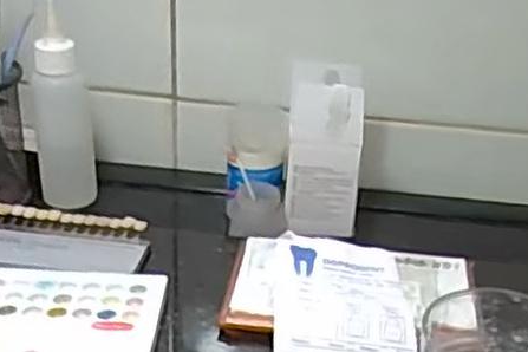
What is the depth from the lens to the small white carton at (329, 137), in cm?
61.9
